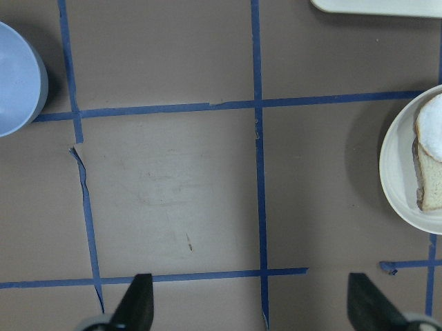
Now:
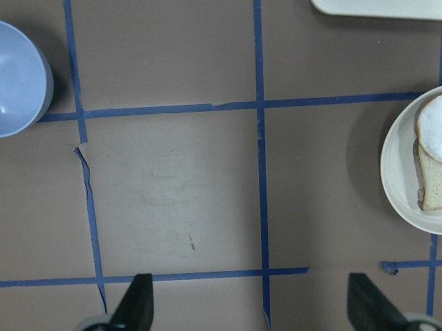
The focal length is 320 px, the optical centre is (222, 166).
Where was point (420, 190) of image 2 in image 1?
[419, 190]
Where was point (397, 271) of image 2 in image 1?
[396, 271]
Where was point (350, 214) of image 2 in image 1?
[349, 214]
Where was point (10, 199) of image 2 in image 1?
[5, 200]
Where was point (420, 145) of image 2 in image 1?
[419, 144]
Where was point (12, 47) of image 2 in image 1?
[6, 46]
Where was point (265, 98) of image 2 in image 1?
[263, 98]
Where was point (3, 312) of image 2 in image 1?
[0, 313]
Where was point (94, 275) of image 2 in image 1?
[91, 276]
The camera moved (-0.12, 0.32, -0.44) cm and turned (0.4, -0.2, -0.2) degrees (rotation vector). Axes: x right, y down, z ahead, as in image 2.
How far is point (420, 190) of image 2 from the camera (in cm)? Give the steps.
Match in image 1: (419, 190)
Lens distortion: small
Without the rotation = (419, 190) rotated by (-0.4, 0.2, 0.2) degrees = (421, 193)
Parallax in y = 193 - 190 = 3 px, too small to triangulate
Depth by eye ≈ 43.1 cm
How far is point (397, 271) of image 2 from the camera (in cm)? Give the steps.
Match in image 1: (396, 271)
Lens distortion: small
Without the rotation = (396, 271) rotated by (-0.4, 0.2, 0.2) degrees = (397, 274)
Parallax in y = 274 - 271 = 3 px, too small to triangulate
Depth by eye ≈ 46.1 cm
